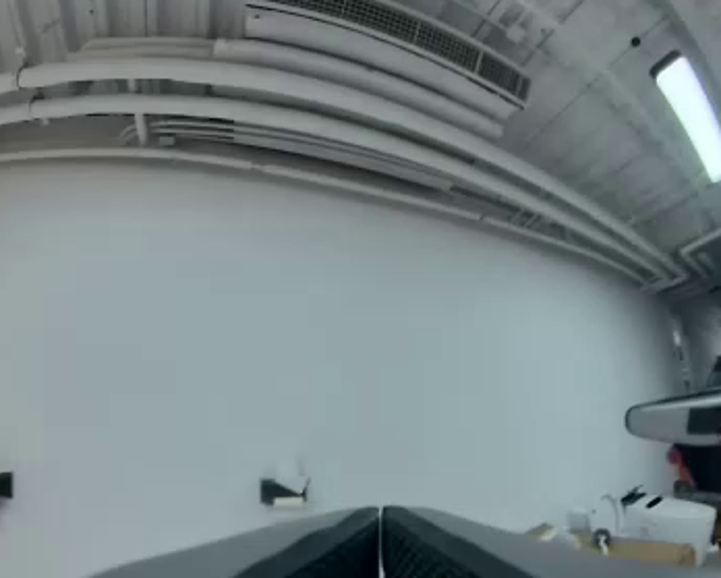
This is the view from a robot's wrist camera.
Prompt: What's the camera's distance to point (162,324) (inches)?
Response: 41.5 inches

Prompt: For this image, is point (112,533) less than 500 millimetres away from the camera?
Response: no

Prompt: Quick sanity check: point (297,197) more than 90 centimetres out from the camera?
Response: yes

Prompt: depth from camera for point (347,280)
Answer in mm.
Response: 1403 millimetres

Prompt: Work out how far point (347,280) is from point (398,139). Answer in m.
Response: 0.689 metres

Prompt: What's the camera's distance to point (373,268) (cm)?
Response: 148.0 centimetres

